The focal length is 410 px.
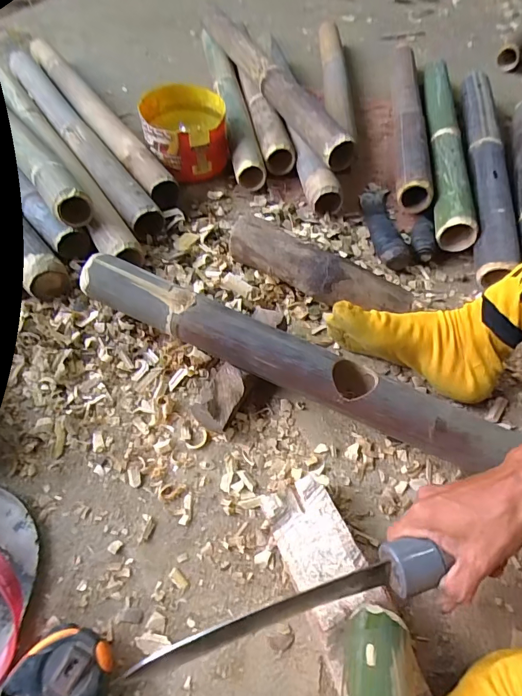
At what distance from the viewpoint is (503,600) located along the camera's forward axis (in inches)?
15.40

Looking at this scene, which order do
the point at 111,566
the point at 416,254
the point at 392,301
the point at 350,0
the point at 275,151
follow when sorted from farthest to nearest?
1. the point at 350,0
2. the point at 275,151
3. the point at 416,254
4. the point at 392,301
5. the point at 111,566

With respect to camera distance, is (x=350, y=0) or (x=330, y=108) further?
(x=350, y=0)

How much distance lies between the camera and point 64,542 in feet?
1.310

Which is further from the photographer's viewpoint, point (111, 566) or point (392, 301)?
point (392, 301)

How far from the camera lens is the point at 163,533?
411 mm

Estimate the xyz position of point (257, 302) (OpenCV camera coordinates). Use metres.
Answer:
(-0.005, -0.062, 0.560)

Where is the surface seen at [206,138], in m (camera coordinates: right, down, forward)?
(-0.091, -0.352, 0.692)

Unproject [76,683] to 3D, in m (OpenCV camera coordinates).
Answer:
(-0.142, 0.259, 0.318)

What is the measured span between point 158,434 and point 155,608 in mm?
170

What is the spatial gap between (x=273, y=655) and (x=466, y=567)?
18.7 cm

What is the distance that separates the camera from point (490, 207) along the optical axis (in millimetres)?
625

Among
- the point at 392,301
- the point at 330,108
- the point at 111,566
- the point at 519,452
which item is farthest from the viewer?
the point at 330,108

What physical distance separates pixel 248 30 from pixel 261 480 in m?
1.286

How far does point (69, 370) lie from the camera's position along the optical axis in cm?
49.6

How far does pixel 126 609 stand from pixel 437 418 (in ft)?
1.141

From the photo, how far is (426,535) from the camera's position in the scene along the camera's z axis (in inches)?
12.81

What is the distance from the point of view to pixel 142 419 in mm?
477

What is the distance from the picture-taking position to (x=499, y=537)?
0.982 feet

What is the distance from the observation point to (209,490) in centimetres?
43.8

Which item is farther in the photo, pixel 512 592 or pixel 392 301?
pixel 392 301

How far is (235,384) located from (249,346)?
5.1 cm

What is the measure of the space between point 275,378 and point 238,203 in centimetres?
38.0
